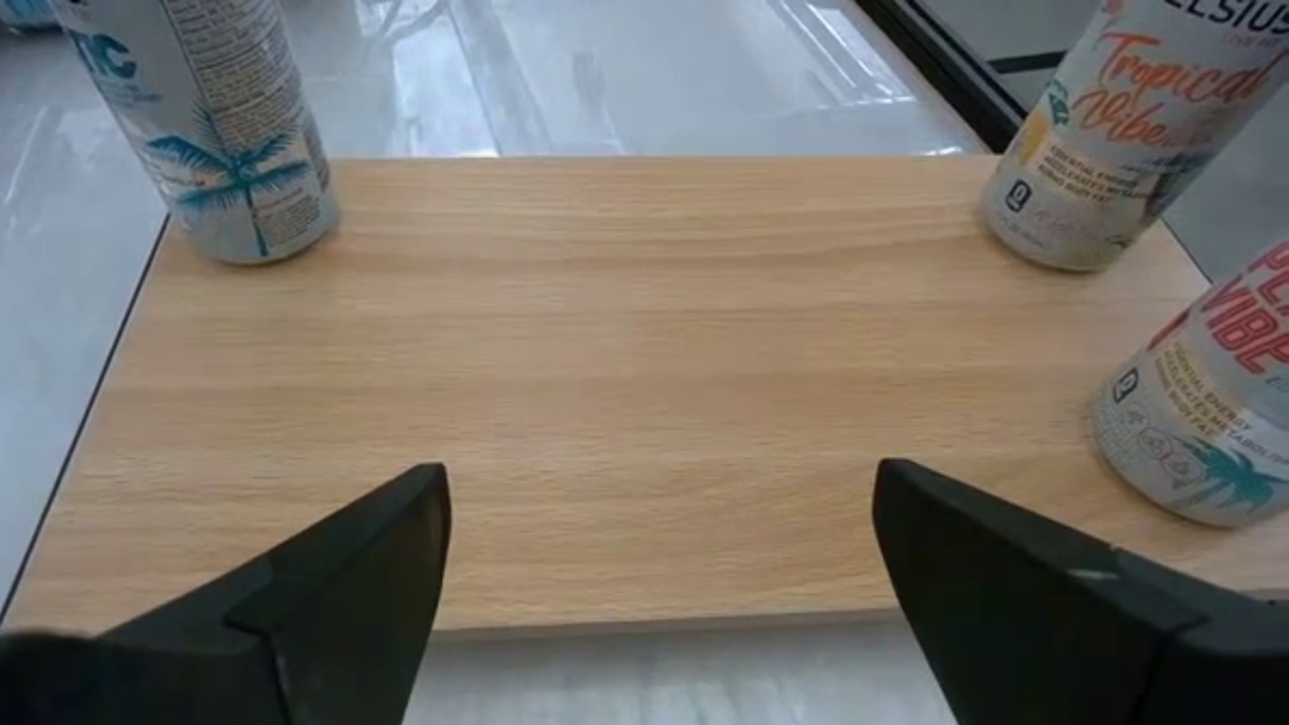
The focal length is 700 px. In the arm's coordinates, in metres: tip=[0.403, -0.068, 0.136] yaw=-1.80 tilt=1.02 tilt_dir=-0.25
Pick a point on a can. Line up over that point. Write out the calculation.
Can: at (1175, 63)
Where the gripper would land: (620, 720)
Error right in the image ≈ 0.154 m
Error up in the image ≈ 0.141 m
Image right, in the arm's axes = (cos(yaw), sin(yaw)) = (cos(-1.80), sin(-1.80)) = (-0.227, -0.974)
Image up, in the arm's axes = (-sin(yaw), cos(yaw)) = (0.974, -0.227)
Move = error right × image right + error up × image up = 0.154 × (-0.227, -0.974) + 0.141 × (0.974, -0.227) = (0.102, -0.182) m
Target = tip + move = (0.403, -0.068) + (0.102, -0.182) = (0.505, -0.250) m
Distance to move = √(0.102² + (-0.182)²) = 0.209 m
Lined up before moving (within 0.02 m)? 0.209 ≥ 0.02, so no
